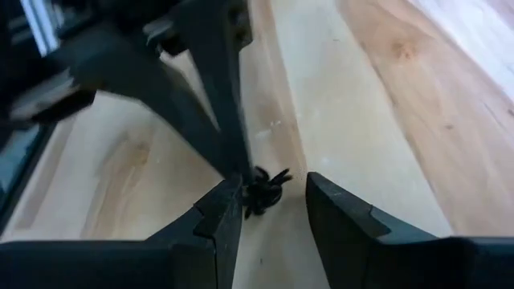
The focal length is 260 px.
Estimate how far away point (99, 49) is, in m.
0.094
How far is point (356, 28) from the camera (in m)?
0.158
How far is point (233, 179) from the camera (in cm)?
9.7
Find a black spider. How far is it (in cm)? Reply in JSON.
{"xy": [263, 195], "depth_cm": 11.2}
